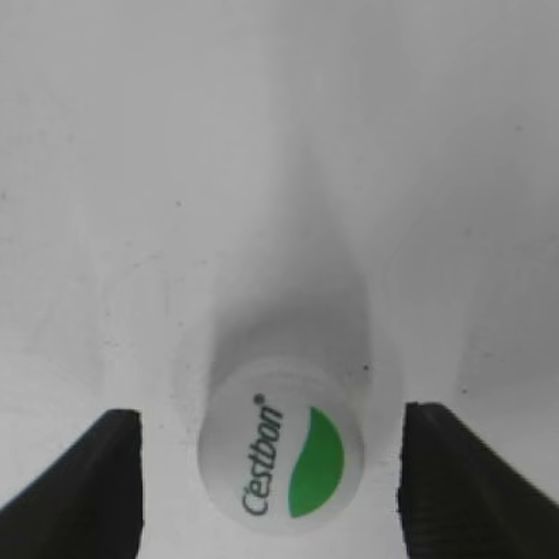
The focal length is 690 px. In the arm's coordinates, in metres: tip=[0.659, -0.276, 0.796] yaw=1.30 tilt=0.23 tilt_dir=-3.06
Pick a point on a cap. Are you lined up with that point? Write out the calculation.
Cap: at (283, 439)
Where the gripper would land: (273, 456)
Error right in the picture ≈ 0.001 m
Error up in the picture ≈ 0.002 m
Picture right, in the arm's axes = (cos(yaw), sin(yaw)) = (cos(1.30), sin(1.30)) = (0.267, 0.964)
Picture up, in the arm's axes = (-sin(yaw), cos(yaw)) = (-0.964, 0.267)
Move = error right × picture right + error up × picture up = 0.001 × (0.267, 0.964) + 0.002 × (-0.964, 0.267) = (-0.002, 0.001) m
Target = tip + move = (0.659, -0.276) + (-0.002, 0.001) = (0.657, -0.275) m
Distance to move = √((-0.002)² + 0.001²) = 0.002 m
Lined up (within 0.02 m)? 0.002 < 0.02, so yes
